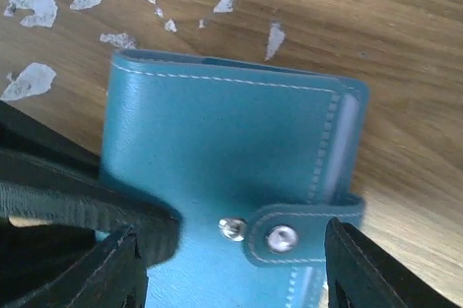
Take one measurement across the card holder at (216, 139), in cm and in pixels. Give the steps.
Real size ≈ 6.4 cm
Edge pixels: (146, 199), (362, 208)
Size in the image = √((362 − 146)² + (208 − 199)²) = 216 px
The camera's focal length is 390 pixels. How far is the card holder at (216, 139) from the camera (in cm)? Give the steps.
Distance = focal length × real size / size in the image = 390 × 6.4 / 216 = 11.6 cm
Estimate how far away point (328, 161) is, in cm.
11.3
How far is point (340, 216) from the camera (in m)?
0.111
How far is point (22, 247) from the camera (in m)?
0.129
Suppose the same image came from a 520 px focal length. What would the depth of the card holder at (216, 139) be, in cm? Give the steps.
Distance = focal length × real size / size in the image = 520 × 6.4 / 216 = 15.4 cm
